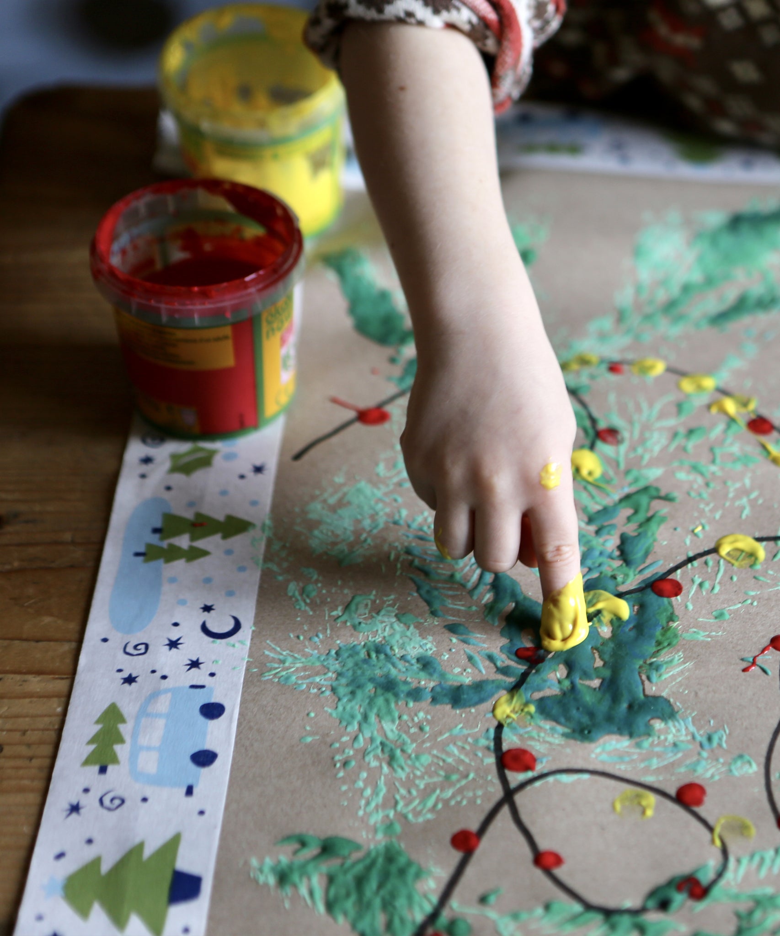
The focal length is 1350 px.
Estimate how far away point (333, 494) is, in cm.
38.3
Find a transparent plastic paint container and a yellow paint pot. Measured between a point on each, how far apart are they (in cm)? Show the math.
Transparent plastic paint container: at (204, 302), depth ≈ 36.4 cm
Yellow paint pot: at (258, 107), depth ≈ 47.5 cm
Difference in the image plane ≈ 8.3 cm
Depth difference = 47.5 − 36.4 = 11.1 cm
Distance = √(difference in the image plane² + depth difference²) = √(8.3² + 11.1²) = 13.9 cm
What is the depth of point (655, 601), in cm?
35.8
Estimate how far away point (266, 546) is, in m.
0.371
